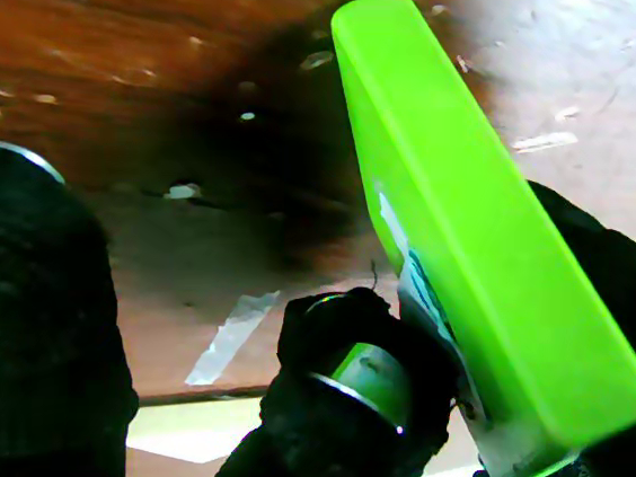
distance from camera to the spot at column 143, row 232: 10 cm
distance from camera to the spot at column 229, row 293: 13 cm
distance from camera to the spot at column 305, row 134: 9 cm
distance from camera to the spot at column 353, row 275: 13 cm
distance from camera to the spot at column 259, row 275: 12 cm
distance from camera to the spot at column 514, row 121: 10 cm
